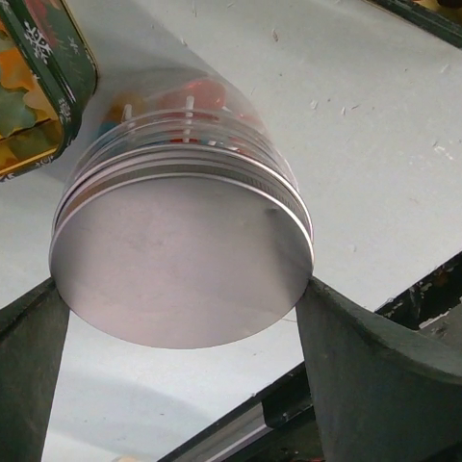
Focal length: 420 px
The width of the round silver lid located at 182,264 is 0.075 m.
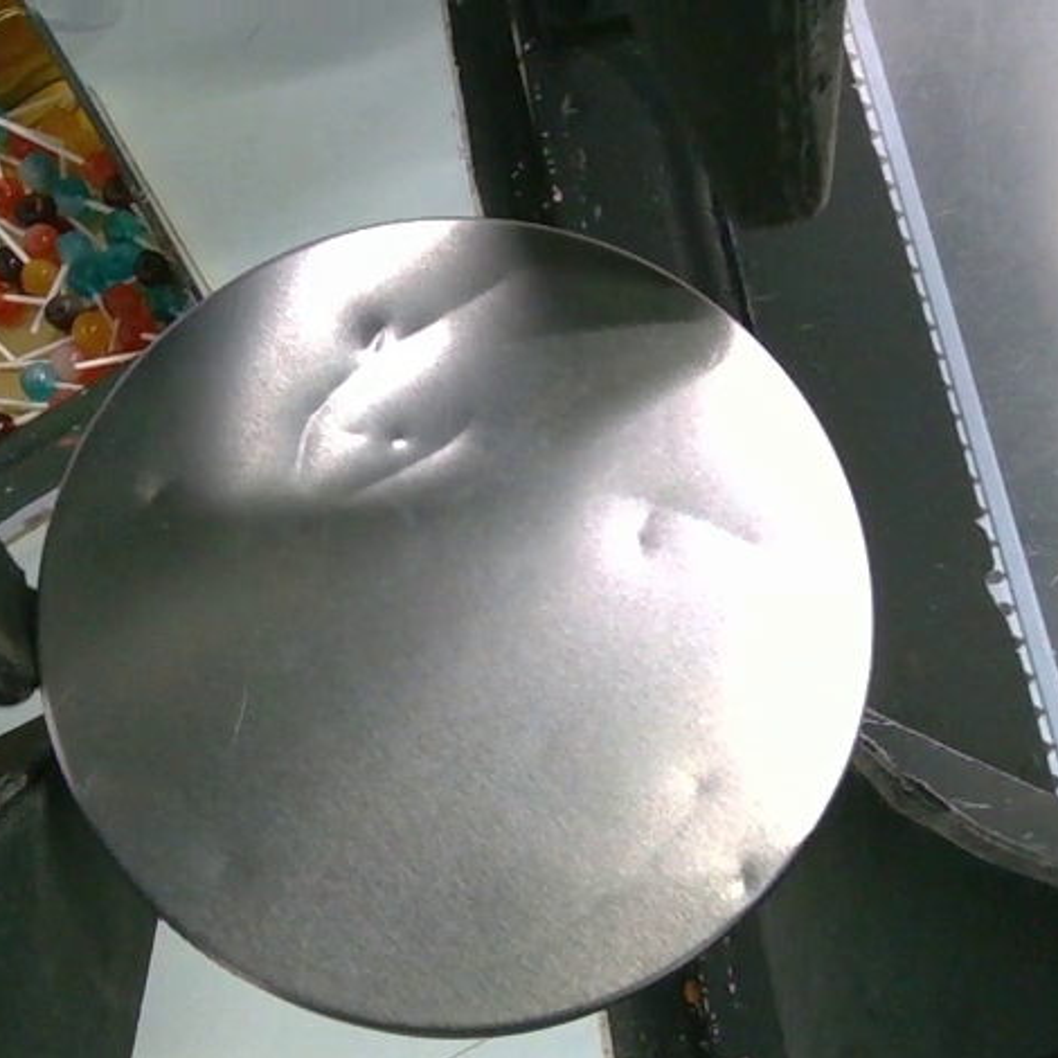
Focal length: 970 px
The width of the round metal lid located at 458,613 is 0.081 m.
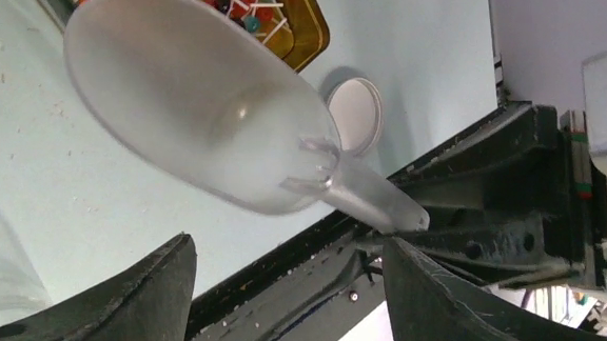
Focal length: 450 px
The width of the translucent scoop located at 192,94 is 0.059 m.
